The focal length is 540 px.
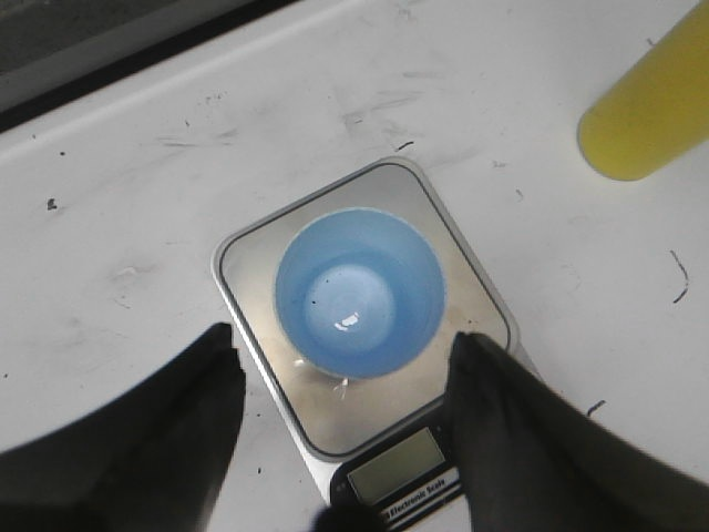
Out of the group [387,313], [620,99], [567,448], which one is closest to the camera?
[567,448]

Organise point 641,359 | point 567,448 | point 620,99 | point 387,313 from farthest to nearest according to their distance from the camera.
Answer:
point 641,359 > point 620,99 > point 387,313 > point 567,448

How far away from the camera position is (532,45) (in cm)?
41.4

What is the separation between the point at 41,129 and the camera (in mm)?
369

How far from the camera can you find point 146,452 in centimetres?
7.3

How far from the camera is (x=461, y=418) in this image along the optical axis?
10.9 centimetres

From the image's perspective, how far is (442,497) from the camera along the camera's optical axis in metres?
0.310

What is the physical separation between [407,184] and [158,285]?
17.0cm

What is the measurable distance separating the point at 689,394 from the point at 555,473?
346mm

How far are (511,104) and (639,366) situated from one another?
20.0cm

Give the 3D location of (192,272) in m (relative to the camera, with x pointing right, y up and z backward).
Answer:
(-0.105, -0.020, -0.352)

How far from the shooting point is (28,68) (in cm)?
32.9

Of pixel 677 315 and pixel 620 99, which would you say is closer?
pixel 620 99

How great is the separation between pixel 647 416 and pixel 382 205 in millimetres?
217

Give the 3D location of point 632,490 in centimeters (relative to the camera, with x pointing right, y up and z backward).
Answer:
(3.3, -2.9, -6.5)

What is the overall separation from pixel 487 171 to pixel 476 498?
12.20 inches

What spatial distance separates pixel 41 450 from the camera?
2.69 inches

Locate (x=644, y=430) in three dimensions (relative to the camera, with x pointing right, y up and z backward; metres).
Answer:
(0.183, -0.120, -0.347)

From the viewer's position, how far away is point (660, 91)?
305mm

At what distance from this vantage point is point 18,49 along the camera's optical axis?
306 millimetres

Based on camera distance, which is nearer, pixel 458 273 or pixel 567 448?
pixel 567 448

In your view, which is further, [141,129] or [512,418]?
[141,129]

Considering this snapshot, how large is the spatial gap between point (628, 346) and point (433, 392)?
0.480ft
